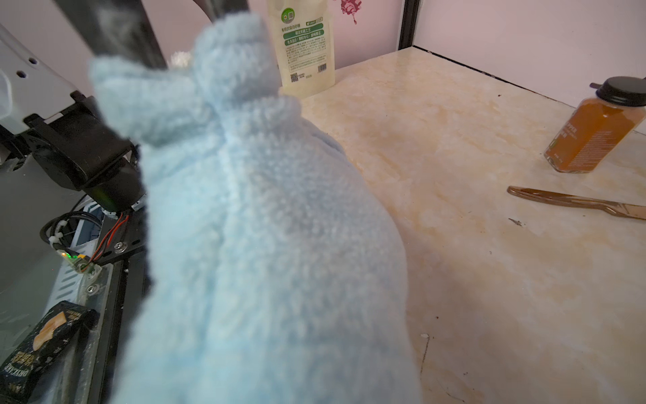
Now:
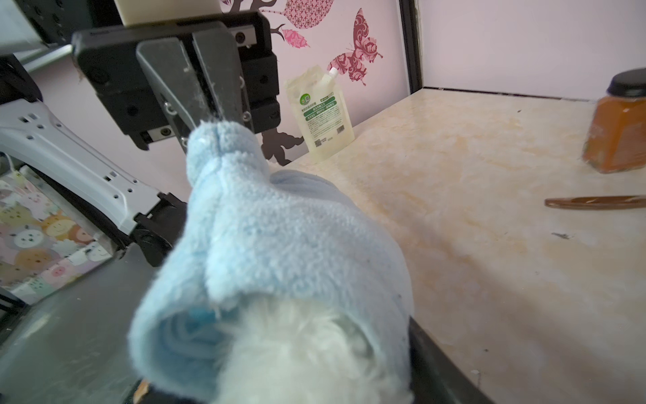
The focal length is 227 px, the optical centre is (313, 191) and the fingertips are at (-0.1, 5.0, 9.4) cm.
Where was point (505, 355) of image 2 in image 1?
[453, 323]
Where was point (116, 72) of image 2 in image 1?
out of view
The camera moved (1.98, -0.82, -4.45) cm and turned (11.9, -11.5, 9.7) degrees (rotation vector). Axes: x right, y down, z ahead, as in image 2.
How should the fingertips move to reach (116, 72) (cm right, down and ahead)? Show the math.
In image 1: out of view, so can't triangulate
Depth ≈ 11.2 cm
Right of the camera ≈ -9.8 cm
Down from the camera ≈ -5.5 cm
From the fingertips = (right, down, depth) - fingertips = (-9.8, -5.5, 11.2) - (-0.1, 5.0, 9.4) = (-9.7, -10.5, 1.8) cm
Would closing now pinch that exact spot? no
